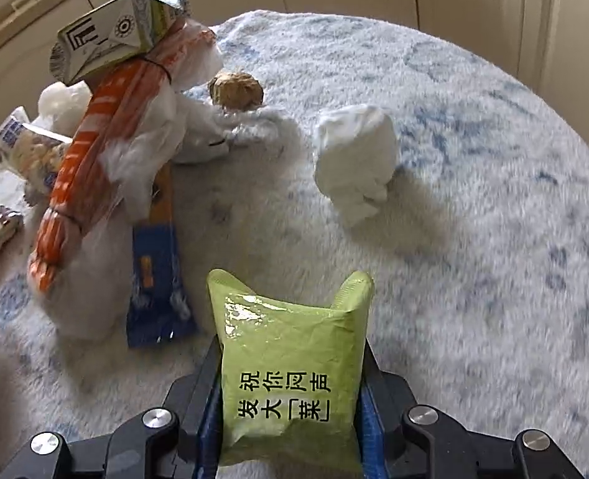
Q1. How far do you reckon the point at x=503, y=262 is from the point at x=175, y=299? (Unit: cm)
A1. 13.1

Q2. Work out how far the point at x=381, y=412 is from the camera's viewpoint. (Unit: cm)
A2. 7.9

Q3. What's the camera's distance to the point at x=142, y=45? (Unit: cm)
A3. 14.6

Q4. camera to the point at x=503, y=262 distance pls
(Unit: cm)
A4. 12.9

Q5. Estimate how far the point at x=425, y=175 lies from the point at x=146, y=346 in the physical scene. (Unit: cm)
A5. 14.0

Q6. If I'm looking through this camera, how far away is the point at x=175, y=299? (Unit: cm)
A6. 15.3

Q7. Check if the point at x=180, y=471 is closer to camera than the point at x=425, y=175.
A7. Yes

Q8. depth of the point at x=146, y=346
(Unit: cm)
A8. 14.7

